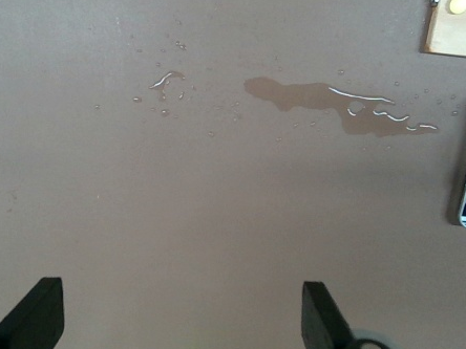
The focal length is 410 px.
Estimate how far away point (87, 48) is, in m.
0.555
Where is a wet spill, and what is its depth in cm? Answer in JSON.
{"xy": [358, 111], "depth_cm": 56.7}
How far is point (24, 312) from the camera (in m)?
0.125
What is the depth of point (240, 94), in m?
0.565
